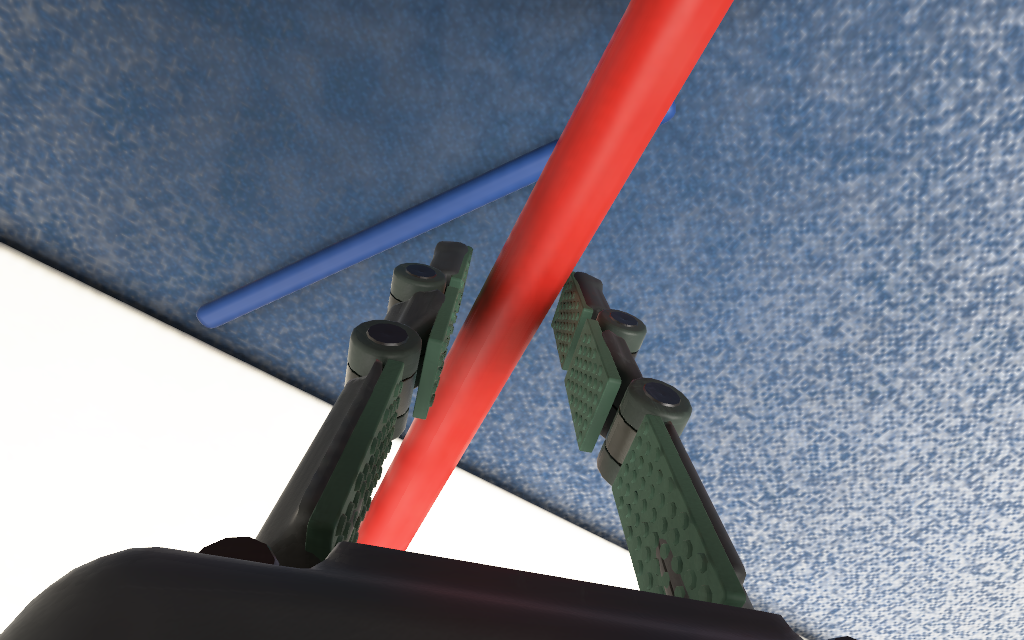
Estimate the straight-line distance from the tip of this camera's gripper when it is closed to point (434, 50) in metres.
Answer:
0.305

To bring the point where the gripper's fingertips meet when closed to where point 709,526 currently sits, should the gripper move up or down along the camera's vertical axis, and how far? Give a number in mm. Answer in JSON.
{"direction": "down", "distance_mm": 39}

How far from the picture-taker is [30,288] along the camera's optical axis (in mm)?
443

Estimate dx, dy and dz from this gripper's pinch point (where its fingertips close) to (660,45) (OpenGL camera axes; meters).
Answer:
(0.039, 0.069, 0.041)

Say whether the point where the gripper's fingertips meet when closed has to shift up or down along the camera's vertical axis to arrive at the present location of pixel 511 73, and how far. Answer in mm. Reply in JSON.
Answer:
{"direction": "up", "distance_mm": 194}

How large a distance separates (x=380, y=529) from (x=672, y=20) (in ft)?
0.694

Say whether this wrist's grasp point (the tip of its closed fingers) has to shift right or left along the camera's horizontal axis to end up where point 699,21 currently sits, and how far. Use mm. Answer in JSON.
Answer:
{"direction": "right", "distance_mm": 49}

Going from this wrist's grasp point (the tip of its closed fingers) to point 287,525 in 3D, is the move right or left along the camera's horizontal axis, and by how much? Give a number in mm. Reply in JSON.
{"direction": "left", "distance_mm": 33}

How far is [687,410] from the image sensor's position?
0.377 feet

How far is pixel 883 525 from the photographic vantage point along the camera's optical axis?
0.632 metres

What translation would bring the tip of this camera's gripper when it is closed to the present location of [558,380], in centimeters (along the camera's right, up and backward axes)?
(4.9, -6.8, -35.5)

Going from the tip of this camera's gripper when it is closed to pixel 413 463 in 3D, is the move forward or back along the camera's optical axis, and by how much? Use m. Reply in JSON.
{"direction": "forward", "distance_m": 0.025}

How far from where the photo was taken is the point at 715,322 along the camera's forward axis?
49.6 cm

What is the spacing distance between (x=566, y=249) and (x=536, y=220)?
1.3 cm

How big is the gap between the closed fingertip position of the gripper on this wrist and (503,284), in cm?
1.2

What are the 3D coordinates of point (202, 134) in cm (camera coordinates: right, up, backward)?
(-25.9, 15.5, -41.1)

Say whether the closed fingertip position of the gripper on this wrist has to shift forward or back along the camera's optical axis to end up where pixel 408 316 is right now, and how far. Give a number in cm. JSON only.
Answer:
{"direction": "back", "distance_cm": 4.5}

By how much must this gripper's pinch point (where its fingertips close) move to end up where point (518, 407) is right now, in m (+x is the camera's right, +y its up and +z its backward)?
(0.007, -0.099, -0.371)

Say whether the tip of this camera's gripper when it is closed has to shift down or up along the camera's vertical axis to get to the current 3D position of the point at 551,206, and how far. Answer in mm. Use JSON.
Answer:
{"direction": "up", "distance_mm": 32}
